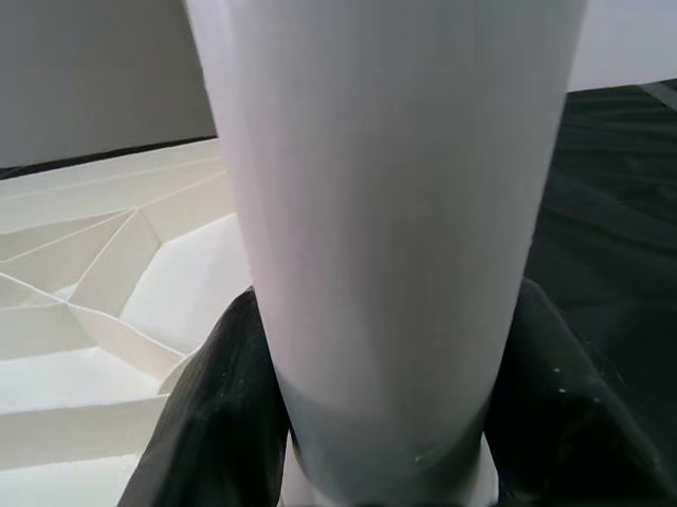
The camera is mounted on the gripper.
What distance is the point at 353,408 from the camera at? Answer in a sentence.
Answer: In camera coordinates, the point at 353,408 has a depth of 6 centimetres.
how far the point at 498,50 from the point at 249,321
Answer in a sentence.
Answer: The Euclidean distance from the point at 498,50 to the point at 249,321 measures 5 centimetres.
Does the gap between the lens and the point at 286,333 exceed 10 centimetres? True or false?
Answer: false
